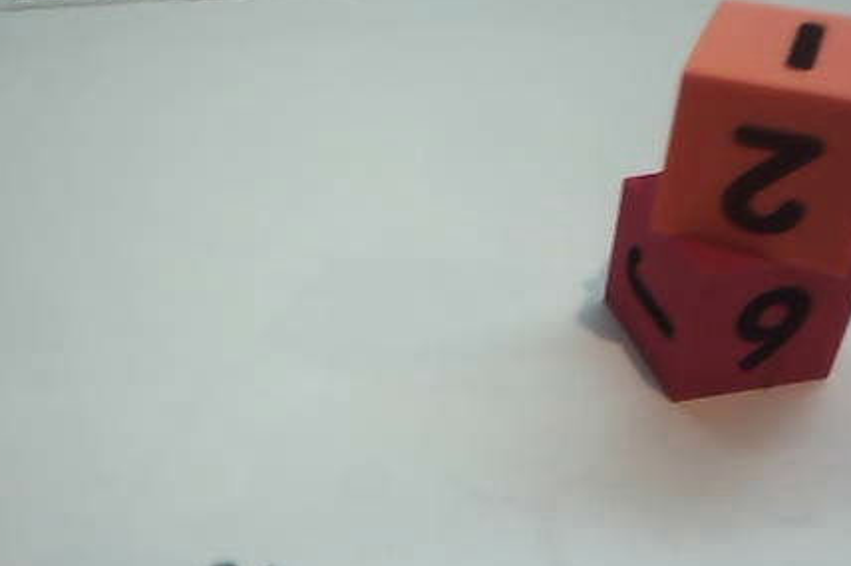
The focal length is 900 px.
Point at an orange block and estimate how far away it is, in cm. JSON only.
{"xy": [792, 94], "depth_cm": 22.1}
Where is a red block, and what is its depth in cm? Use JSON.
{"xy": [722, 320], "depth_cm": 25.7}
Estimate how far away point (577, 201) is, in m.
0.360
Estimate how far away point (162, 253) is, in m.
0.347
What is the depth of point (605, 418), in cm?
27.0
